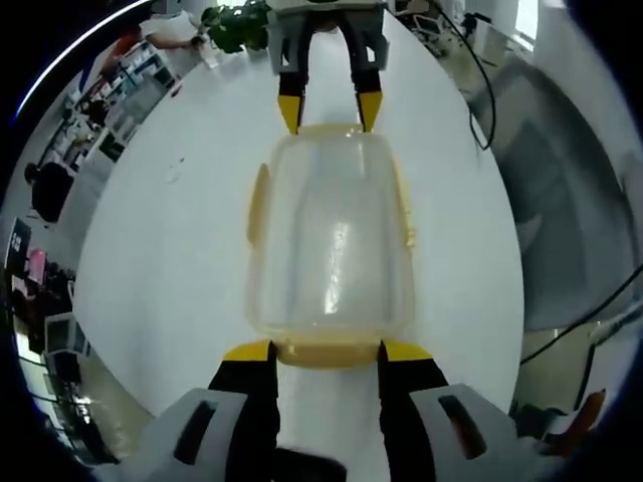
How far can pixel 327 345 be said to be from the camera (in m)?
0.111

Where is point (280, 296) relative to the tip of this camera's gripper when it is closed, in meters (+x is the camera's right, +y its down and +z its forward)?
(-0.042, 0.003, 0.076)

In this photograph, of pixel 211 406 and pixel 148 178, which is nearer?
pixel 211 406

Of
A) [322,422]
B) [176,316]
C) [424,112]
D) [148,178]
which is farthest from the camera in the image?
[148,178]

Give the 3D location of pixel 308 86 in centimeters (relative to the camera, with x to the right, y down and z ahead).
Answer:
(-3.8, -33.1, 36.6)

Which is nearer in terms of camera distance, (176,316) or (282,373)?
(282,373)

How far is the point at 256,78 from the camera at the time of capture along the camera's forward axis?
1.417ft

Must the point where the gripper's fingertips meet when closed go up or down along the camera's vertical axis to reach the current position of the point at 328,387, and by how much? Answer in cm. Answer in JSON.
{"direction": "down", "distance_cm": 9.8}

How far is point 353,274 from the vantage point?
0.656ft

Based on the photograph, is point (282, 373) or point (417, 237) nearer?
point (282, 373)

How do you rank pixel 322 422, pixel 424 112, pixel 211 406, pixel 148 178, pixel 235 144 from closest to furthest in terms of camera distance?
pixel 211 406, pixel 322 422, pixel 424 112, pixel 235 144, pixel 148 178

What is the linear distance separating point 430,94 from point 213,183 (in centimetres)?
43.8

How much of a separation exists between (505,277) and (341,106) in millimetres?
365

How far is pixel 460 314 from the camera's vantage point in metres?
0.186

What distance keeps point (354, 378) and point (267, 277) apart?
13.6cm

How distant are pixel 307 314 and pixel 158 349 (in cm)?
26.1

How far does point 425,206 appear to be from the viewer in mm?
235

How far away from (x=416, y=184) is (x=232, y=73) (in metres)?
0.702

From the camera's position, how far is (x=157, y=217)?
30.6 centimetres

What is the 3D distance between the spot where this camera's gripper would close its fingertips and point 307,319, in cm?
7.1

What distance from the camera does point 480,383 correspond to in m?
0.152

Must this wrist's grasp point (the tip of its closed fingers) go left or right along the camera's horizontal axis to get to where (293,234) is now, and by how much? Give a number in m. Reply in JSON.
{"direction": "left", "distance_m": 0.031}

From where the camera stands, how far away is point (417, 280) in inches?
8.16

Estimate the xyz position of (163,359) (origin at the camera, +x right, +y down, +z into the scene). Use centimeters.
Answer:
(-24.6, 17.7, 21.2)

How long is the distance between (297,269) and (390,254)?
0.091 m

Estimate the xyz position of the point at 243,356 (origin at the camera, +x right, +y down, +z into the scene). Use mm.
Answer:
(-39, 54, 84)

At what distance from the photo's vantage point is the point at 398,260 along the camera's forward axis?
19.9 centimetres
